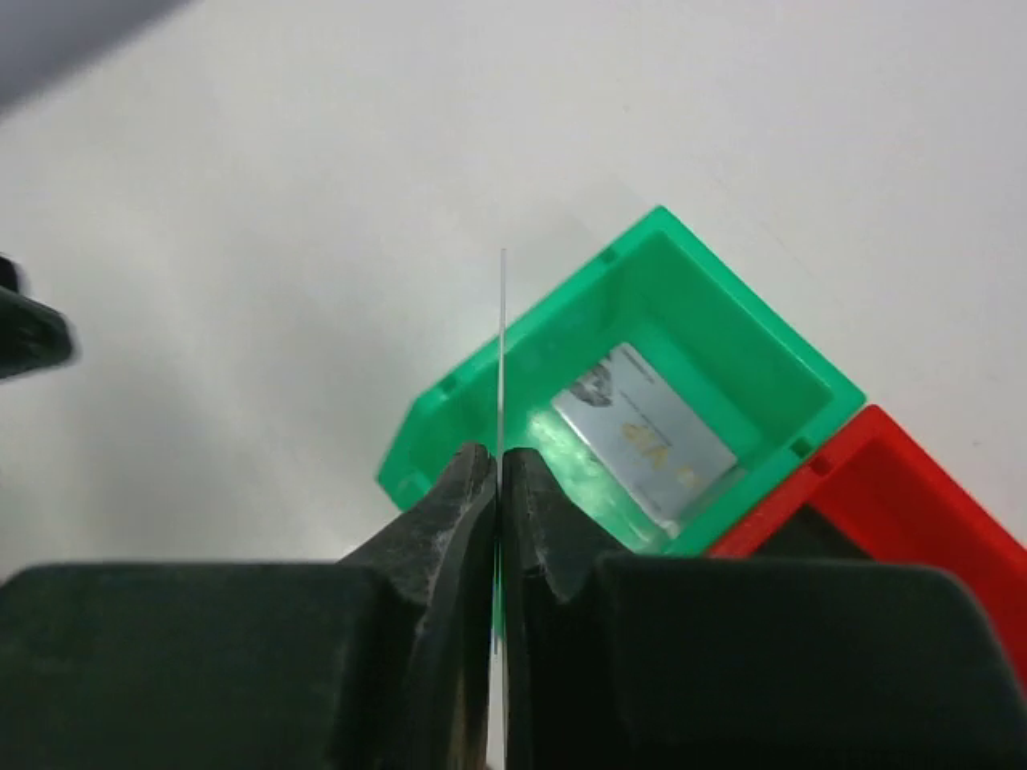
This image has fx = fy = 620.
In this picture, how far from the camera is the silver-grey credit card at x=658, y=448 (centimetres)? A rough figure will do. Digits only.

32

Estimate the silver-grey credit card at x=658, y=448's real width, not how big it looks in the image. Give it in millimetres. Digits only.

52

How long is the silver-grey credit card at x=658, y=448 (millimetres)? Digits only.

85

